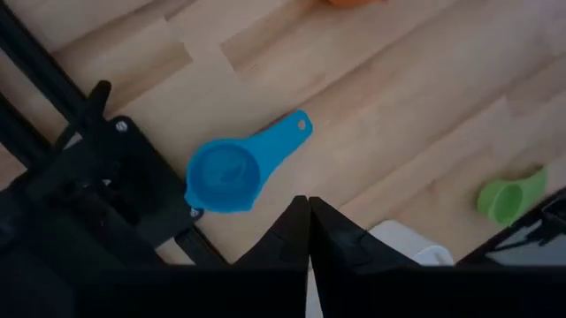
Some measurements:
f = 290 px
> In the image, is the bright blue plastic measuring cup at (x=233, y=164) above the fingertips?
yes
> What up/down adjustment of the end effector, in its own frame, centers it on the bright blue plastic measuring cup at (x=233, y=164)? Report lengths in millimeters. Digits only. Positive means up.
-51
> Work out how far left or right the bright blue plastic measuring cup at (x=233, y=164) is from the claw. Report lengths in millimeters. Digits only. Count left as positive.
66
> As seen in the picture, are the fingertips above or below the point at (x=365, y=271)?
above
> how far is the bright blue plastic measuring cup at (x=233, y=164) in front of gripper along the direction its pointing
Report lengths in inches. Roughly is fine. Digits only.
7
